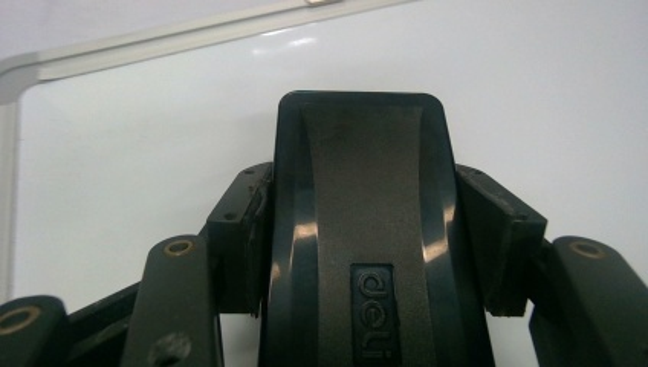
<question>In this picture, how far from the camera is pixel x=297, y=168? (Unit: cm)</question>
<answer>It's 8.2 centimeters away.</answer>
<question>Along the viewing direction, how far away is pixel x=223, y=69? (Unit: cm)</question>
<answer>Its depth is about 14.2 centimeters.</answer>
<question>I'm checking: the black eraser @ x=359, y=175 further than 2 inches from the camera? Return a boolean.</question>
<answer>True</answer>
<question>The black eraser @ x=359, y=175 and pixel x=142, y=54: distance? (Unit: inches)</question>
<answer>I get 4.7 inches.</answer>
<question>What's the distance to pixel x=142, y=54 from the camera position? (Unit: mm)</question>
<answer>Around 143 millimeters.</answer>
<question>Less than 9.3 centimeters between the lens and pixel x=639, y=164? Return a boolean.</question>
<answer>False</answer>
